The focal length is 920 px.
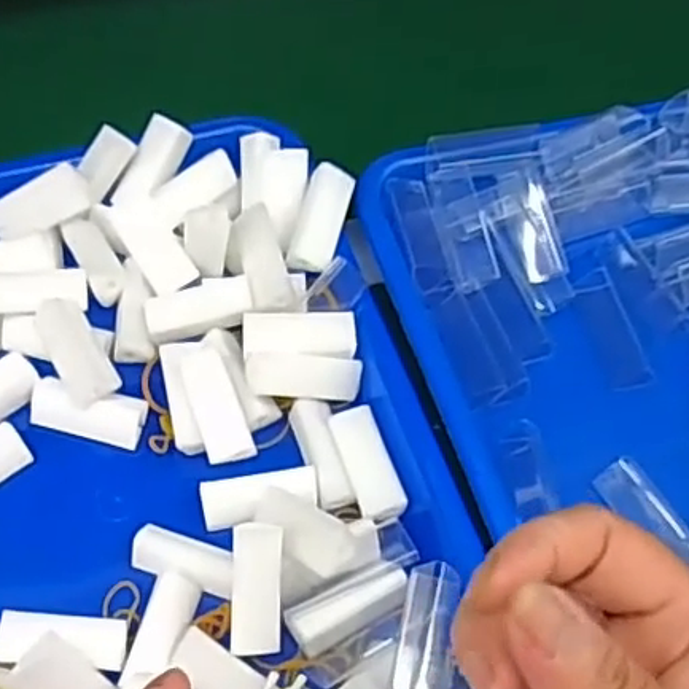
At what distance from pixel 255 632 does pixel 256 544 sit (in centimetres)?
3.1

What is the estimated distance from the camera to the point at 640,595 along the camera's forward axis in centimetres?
22.2

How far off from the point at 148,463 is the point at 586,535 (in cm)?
20.4

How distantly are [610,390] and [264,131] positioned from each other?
0.638 feet

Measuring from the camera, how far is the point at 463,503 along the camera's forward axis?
0.348 metres

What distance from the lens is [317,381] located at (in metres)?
0.376

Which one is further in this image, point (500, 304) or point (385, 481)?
point (500, 304)

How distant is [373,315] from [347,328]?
0.050 feet

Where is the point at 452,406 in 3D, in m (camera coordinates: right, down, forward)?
(0.043, 0.025, 0.372)

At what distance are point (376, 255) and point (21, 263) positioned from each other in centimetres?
15.2

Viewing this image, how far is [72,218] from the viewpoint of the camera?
16.32 inches

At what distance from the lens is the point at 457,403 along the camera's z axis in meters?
0.373

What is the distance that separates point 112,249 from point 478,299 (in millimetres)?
164

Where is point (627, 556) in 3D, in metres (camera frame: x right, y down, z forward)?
(0.067, 0.051, 0.223)

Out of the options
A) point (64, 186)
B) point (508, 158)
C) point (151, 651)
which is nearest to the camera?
point (151, 651)

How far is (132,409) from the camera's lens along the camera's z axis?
369 millimetres

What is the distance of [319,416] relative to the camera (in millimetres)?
376

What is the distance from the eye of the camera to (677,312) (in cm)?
43.0

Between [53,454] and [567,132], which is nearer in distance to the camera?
[53,454]

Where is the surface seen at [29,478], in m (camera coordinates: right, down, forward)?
(-0.127, 0.054, 0.360)

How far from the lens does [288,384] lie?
374 mm

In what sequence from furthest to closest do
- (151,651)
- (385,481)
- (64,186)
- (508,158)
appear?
(508,158) → (64,186) → (385,481) → (151,651)

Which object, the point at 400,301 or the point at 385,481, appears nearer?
the point at 385,481
